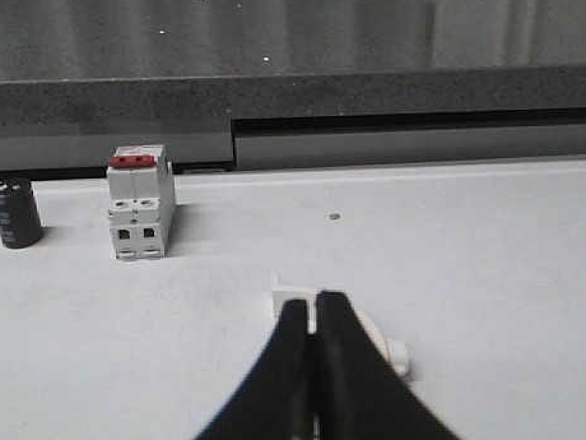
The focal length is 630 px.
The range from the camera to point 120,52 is 59.6 cm.
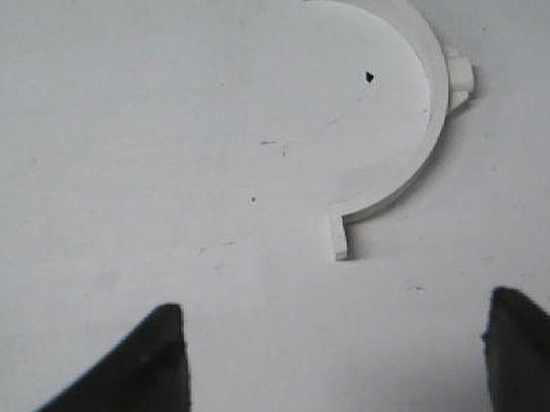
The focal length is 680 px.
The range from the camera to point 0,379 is 30.9 cm.
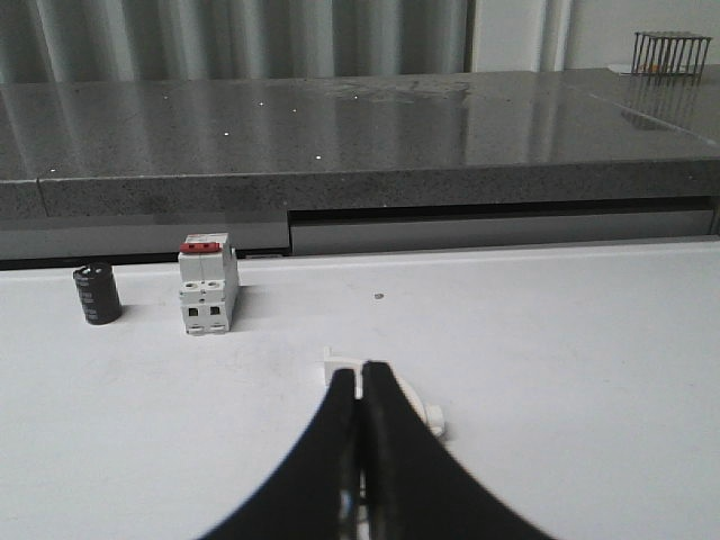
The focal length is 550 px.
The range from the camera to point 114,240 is 57.0 cm.
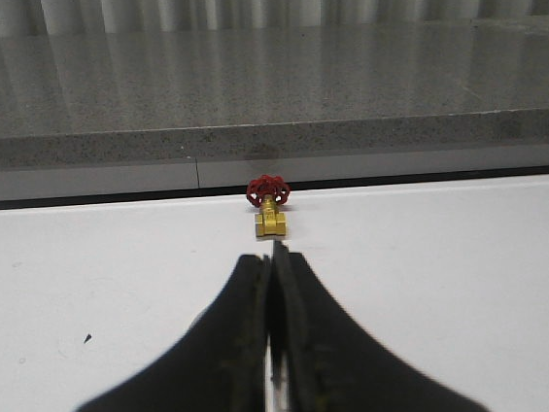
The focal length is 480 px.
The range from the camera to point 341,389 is 6.6 cm.
